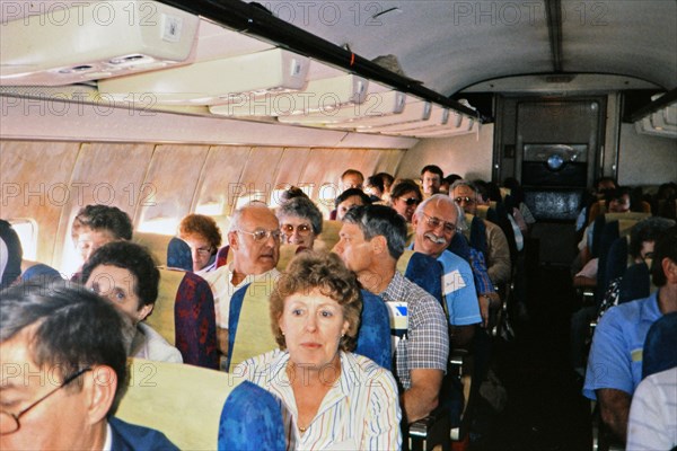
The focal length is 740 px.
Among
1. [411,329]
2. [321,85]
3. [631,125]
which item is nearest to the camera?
[411,329]

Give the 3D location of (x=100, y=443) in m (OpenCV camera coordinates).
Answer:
(-0.58, 0.54, 1.80)

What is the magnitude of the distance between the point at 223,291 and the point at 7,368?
2.62 metres

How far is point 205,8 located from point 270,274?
200 centimetres

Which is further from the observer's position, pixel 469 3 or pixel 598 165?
pixel 598 165

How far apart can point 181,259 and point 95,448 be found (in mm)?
2703

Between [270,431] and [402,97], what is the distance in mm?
4526

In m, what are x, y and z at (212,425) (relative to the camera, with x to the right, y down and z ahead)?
(-0.31, 0.50, 1.83)

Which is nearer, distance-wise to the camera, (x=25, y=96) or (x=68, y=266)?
(x=25, y=96)

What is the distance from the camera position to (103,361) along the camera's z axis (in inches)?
69.7

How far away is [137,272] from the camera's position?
3.18 m

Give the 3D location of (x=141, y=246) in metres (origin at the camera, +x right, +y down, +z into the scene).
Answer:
(-0.89, 0.09, 3.32)

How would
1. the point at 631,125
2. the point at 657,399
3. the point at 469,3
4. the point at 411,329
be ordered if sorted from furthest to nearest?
the point at 631,125, the point at 469,3, the point at 411,329, the point at 657,399

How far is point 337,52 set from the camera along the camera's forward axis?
12.7 feet

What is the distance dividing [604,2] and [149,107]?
4125 millimetres

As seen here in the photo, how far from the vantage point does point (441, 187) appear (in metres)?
9.89

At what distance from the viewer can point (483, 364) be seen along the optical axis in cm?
524

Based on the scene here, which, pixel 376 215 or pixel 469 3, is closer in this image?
pixel 376 215

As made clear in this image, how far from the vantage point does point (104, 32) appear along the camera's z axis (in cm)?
251

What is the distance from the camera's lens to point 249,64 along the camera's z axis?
360 cm

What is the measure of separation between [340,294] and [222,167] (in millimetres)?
4752

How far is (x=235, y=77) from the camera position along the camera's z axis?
3.69 metres

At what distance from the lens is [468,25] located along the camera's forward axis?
7.40 m
